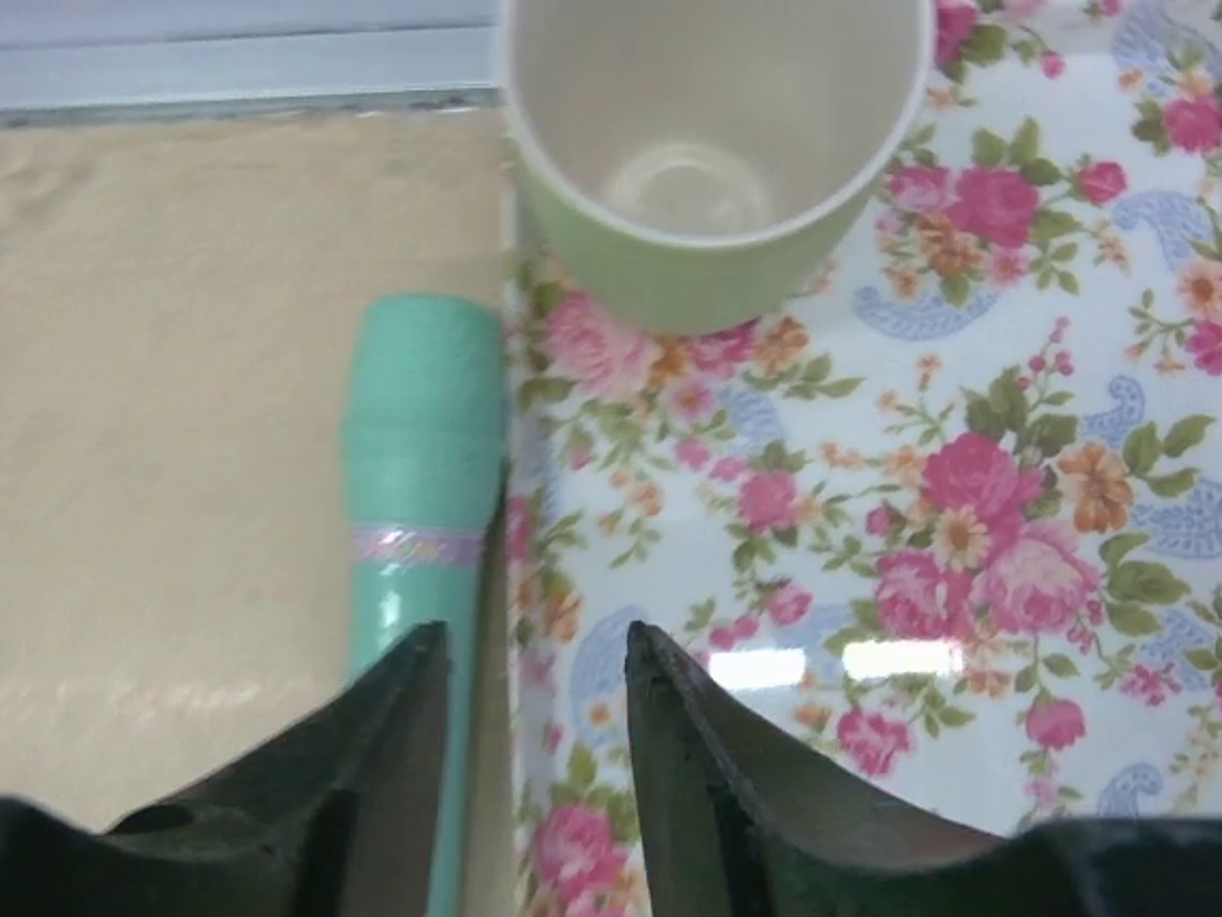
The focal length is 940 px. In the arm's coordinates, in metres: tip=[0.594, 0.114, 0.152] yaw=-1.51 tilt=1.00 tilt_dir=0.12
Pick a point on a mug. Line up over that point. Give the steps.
Mug: at (709, 117)
Going straight down, the gripper lands at: (573, 696)
Offset right in the picture ~ 0.042 m
Offset up in the picture ~ 0.158 m
Picture right, in the arm's axes = (cos(yaw), sin(yaw)) = (cos(-1.51), sin(-1.51)) = (0.061, -0.998)
Picture up, in the arm's axes = (-sin(yaw), cos(yaw)) = (0.998, 0.061)
Move = offset right * picture right + offset up * picture up = 0.042 * (0.061, -0.998) + 0.158 * (0.998, 0.061) = (0.160, -0.032) m
Target = tip + move = (0.594, 0.114) + (0.160, -0.032) = (0.754, 0.082) m
Length of the move = sqrt(0.160**2 + (-0.032)**2) = 0.163 m
Lined up to begin with (within 0.02 m)? 0.163 >= 0.02, so no
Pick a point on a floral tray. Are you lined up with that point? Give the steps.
Floral tray: at (943, 492)
Going straight down, the gripper lands at: (573, 696)
Offset right in the picture ~ 0.106 m
Offset up in the picture ~ 0.056 m
Picture right, in the arm's axes = (cos(yaw), sin(yaw)) = (cos(-1.51), sin(-1.51)) = (0.061, -0.998)
Picture up, in the arm's axes = (-sin(yaw), cos(yaw)) = (0.998, 0.061)
Move = offset right * picture right + offset up * picture up = 0.106 * (0.061, -0.998) + 0.056 * (0.998, 0.061) = (0.062, -0.102) m
Target = tip + move = (0.594, 0.114) + (0.062, -0.102) = (0.656, 0.012) m
Length of the move = sqrt(0.062**2 + (-0.102)**2) = 0.119 m
Lined up (within 0.02 m)? 0.119 >= 0.02, so no
